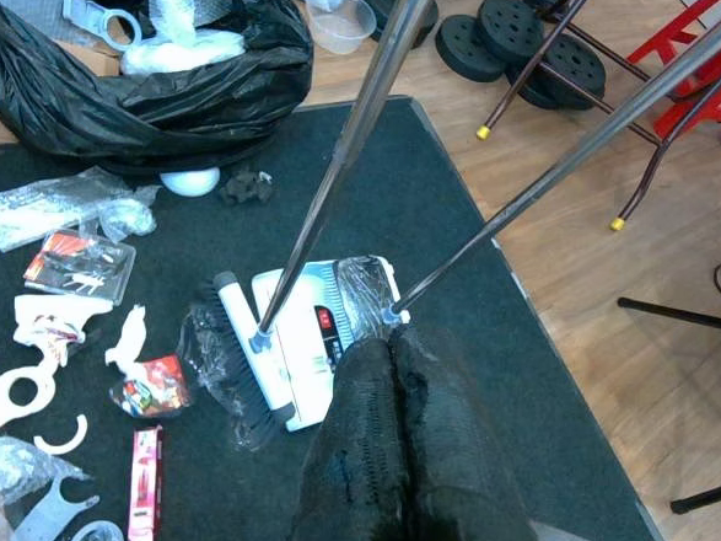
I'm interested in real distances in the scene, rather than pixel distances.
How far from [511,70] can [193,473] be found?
1.16 m

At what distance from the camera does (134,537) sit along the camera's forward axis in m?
0.59

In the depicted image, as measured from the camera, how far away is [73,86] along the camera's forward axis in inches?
24.30

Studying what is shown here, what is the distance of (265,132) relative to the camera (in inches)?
33.47

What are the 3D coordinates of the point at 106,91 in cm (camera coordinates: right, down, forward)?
(-33.3, -23.5, 64.8)

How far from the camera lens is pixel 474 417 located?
0.07 m

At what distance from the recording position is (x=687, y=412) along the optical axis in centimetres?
101.9

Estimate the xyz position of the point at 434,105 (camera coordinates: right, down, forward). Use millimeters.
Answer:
(170, -383, 1145)

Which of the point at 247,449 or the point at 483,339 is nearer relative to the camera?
the point at 247,449

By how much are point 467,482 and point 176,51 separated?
2.766ft

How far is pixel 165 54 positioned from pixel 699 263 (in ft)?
4.17

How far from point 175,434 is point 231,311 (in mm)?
184

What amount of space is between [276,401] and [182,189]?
0.38m

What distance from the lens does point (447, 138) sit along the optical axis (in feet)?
3.65

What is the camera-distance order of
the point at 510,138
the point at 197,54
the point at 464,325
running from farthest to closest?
the point at 510,138 > the point at 464,325 > the point at 197,54

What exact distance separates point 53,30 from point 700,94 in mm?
1365

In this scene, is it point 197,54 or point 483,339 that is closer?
point 197,54

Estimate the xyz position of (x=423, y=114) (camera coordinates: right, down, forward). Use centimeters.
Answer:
(14.0, -34.9, 110.9)

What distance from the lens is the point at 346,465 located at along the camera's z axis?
0.07 metres

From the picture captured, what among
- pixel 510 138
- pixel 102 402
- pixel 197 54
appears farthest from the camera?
pixel 510 138

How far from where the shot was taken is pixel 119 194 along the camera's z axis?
30.68 inches

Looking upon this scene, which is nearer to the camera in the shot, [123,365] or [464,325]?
[123,365]

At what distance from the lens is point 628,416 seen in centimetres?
96.8
